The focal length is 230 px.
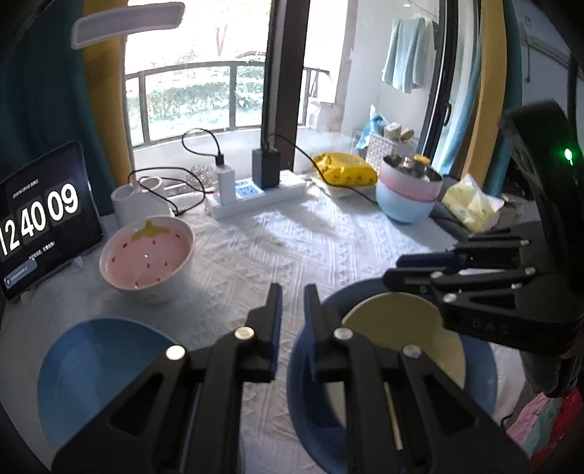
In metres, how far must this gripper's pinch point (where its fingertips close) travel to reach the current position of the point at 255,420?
0.13

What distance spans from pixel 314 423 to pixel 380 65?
245.6 cm

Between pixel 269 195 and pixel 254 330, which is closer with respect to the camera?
pixel 254 330

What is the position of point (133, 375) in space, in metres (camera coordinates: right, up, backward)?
(-0.142, -0.128, -0.135)

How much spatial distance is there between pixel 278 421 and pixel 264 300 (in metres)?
0.13

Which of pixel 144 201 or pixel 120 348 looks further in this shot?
pixel 144 201

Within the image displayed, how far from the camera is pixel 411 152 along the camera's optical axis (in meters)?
0.46

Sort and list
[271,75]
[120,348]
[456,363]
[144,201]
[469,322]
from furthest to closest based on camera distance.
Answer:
[271,75]
[144,201]
[120,348]
[456,363]
[469,322]

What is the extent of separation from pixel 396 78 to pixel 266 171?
176.3 cm

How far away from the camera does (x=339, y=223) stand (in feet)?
1.22

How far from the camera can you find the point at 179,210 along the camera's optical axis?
1.187 feet

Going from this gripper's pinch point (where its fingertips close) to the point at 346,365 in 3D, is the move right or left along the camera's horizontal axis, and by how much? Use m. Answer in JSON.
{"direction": "right", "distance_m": 0.020}

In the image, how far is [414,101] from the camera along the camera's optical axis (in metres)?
1.41

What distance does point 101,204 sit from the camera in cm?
29.1

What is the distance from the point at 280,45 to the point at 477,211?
546 mm

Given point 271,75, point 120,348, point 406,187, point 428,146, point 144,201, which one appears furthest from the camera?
point 428,146

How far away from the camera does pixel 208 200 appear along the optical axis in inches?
14.00

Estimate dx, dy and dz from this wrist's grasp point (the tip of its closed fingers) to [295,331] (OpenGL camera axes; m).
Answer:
(0.006, -0.064, -0.086)

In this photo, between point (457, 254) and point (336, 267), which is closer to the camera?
point (457, 254)

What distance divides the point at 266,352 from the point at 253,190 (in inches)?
13.51

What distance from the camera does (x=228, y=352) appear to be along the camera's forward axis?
0.07m

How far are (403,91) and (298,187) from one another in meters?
1.59

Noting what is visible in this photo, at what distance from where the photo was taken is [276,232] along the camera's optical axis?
340 millimetres

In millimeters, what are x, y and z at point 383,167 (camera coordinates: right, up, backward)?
(160, 116, -350)

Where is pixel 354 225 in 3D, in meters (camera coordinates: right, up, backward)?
(0.111, 0.016, -0.371)

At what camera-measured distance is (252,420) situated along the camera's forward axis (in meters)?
0.14

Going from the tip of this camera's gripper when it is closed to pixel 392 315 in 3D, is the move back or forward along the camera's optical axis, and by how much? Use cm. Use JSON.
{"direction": "forward", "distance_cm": 2.1}
